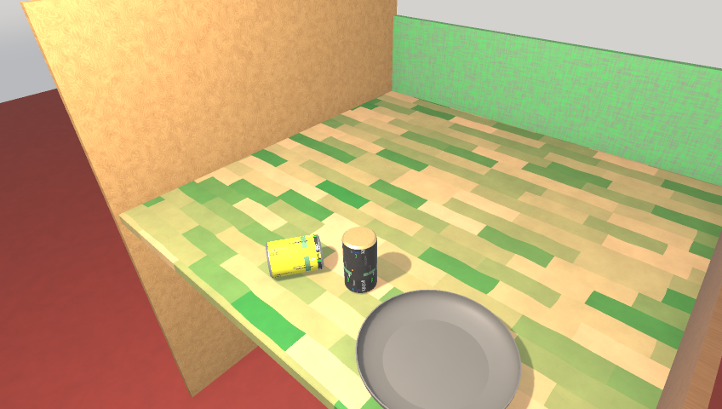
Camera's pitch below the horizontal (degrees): 35 deg
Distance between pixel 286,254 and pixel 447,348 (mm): 352 mm
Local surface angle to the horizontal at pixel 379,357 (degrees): 15 deg
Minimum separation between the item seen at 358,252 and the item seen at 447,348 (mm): 60 mm
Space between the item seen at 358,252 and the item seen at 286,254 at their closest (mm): 46 mm
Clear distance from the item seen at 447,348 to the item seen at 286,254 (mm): 157 mm
